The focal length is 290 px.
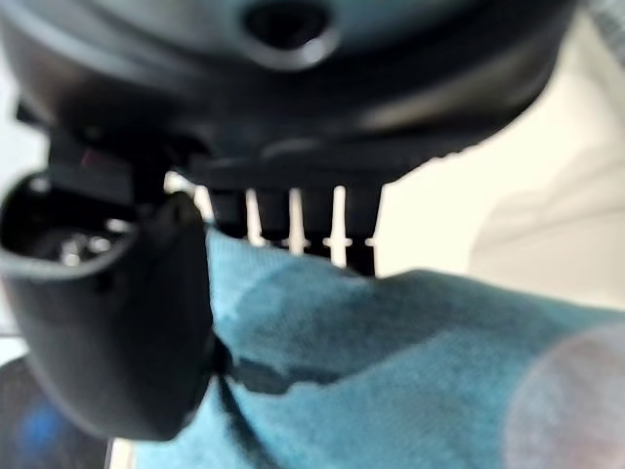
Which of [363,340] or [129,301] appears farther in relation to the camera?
[363,340]

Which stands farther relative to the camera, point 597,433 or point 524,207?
point 524,207

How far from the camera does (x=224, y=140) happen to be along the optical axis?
61 millimetres

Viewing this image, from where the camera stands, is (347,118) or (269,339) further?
(269,339)

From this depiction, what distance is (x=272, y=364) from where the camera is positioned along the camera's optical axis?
9.2 cm

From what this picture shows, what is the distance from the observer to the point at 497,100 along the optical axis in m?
0.059

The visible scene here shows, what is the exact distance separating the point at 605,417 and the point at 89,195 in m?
0.141

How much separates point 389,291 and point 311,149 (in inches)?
2.36

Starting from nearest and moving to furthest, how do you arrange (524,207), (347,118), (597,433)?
1. (347,118)
2. (597,433)
3. (524,207)

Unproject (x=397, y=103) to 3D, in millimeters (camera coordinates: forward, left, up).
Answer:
(54, -16, 26)

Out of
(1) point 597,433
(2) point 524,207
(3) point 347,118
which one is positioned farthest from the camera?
(2) point 524,207

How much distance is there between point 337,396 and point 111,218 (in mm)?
76

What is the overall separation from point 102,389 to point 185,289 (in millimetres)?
29

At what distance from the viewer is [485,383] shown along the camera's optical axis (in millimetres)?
87

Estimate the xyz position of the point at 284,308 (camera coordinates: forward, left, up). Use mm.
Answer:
(97, 9, -21)

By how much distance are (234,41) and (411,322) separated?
9.0 centimetres

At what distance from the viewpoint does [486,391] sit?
86mm

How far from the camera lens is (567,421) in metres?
0.080

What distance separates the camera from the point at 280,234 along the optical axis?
0.403ft

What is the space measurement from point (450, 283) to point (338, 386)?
0.054 metres

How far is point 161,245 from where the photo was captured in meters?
0.066

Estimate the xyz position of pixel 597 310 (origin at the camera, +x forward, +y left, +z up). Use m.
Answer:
(0.102, -0.100, -0.023)

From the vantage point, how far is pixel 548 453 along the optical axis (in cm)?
7.8
